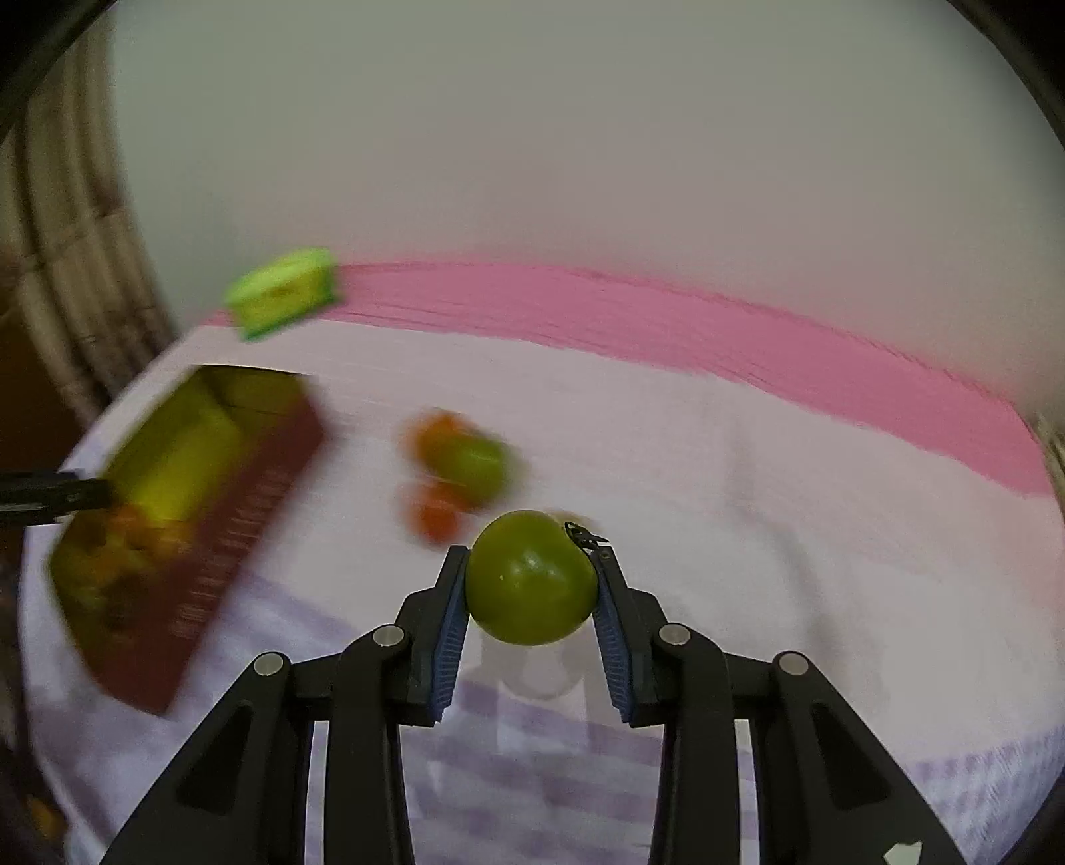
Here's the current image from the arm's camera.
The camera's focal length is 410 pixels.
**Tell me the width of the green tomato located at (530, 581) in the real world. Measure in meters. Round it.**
0.04 m

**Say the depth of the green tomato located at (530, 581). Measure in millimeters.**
96 mm

